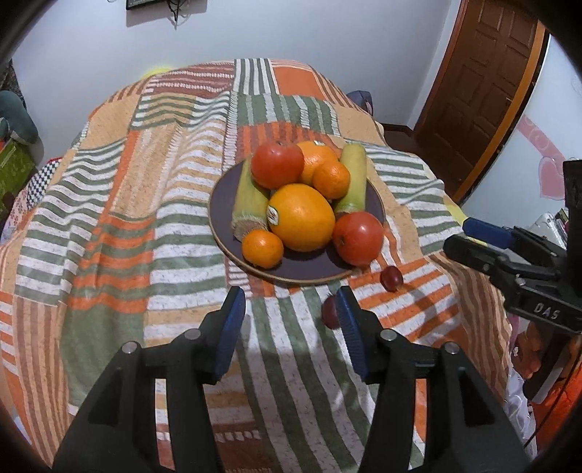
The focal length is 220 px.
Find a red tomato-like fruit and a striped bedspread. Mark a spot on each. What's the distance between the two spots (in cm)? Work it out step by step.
Red tomato-like fruit: at (277, 163), depth ≈ 18.8 cm
Striped bedspread: at (116, 257), depth ≈ 18.3 cm
Offset across the image ≈ 19.4 cm
Depth offset = 18.8 − 18.3 = 0.5 cm
Total distance = √(offset across the image² + depth offset²) = √(19.4² + 0.5²) = 19.4 cm
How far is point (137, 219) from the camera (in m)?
0.218
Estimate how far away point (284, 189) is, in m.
0.190
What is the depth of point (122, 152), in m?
0.266
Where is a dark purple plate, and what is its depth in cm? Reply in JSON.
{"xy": [320, 266], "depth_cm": 20.1}
